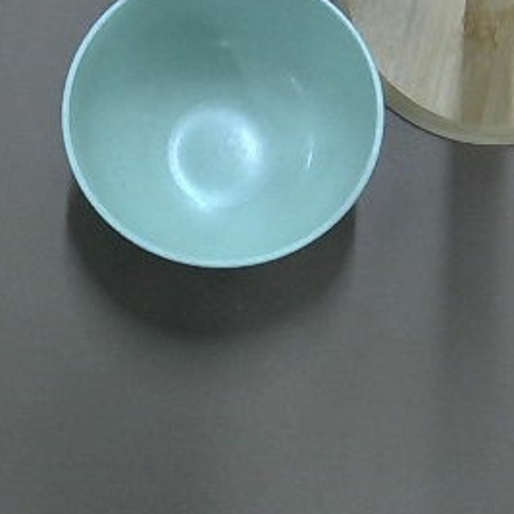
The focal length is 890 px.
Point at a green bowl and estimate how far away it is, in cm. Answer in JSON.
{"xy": [224, 102], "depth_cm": 42.0}
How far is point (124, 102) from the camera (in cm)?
40.0
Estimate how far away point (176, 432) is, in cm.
40.1
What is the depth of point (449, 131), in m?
0.42
